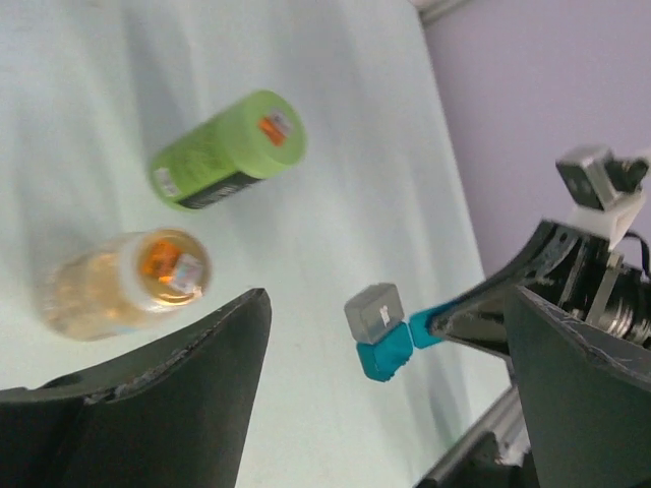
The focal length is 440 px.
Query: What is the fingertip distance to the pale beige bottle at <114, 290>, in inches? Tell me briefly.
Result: Around 5.3 inches to the pale beige bottle at <114, 290>.
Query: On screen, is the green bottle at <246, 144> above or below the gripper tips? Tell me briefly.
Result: In the image, the green bottle at <246, 144> is above the gripper tips.
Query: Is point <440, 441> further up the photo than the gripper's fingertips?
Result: No.
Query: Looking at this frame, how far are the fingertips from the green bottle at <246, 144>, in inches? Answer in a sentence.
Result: I estimate 6.1 inches.
